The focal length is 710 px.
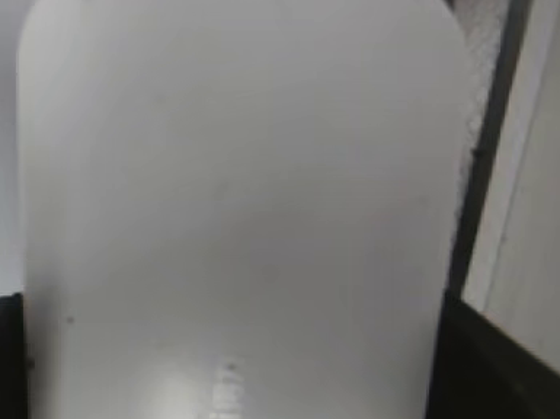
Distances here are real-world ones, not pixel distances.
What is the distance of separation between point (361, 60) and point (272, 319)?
37 mm

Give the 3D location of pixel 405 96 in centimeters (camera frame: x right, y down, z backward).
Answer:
(1.6, -1.5, -9.5)

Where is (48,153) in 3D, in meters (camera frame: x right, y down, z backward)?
(-0.031, -0.007, -0.093)

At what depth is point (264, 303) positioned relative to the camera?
99 millimetres

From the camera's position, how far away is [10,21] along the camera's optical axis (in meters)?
0.128

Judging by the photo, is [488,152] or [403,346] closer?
[403,346]

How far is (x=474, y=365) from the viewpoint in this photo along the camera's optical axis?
3.83 inches

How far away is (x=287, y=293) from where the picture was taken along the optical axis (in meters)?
0.099

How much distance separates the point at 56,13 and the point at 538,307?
11.8cm

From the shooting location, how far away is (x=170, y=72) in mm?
91

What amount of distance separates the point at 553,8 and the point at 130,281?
9.4 cm

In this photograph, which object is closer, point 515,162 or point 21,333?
point 21,333

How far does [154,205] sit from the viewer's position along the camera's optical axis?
0.095 metres

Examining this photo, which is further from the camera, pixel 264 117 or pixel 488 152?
pixel 488 152

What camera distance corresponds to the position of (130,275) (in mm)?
97

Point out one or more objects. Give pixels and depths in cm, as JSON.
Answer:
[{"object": "eraser", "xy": [236, 188], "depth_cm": 9.5}]

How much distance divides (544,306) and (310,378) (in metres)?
0.076

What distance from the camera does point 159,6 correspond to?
90mm
